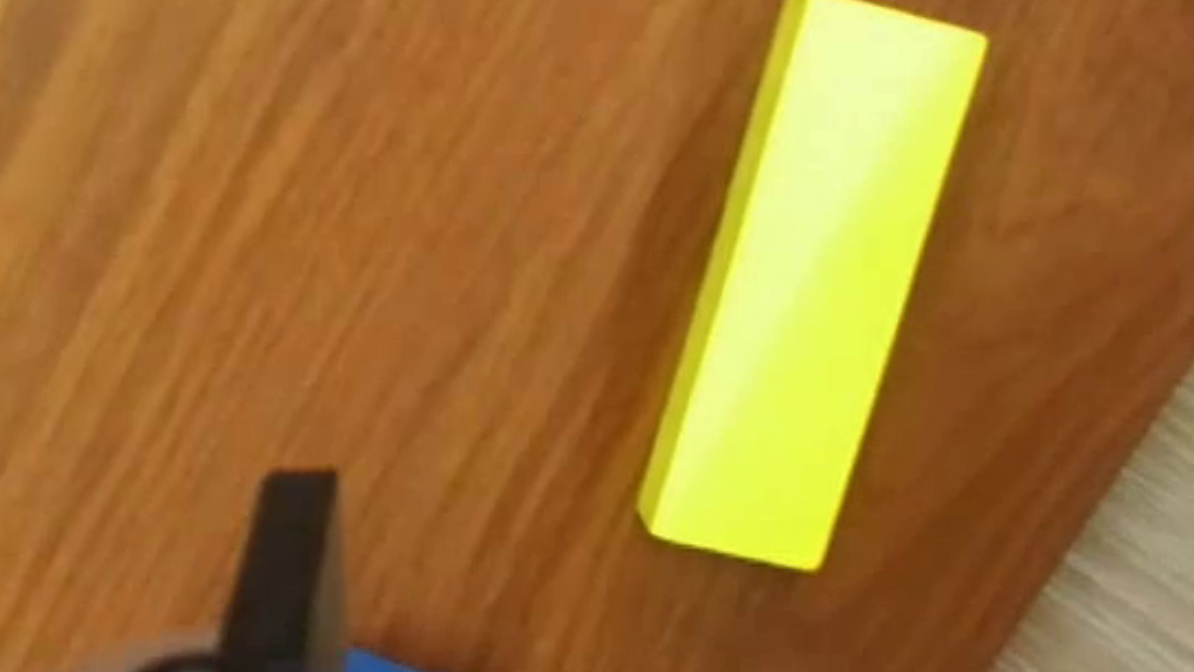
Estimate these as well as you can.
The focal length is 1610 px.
What's the grasp width for the yellow block? (in mm) Reply in plain English.
It measures about 32 millimeters.
How long is the yellow block? (in mm) Reply in plain English.
90 millimeters.
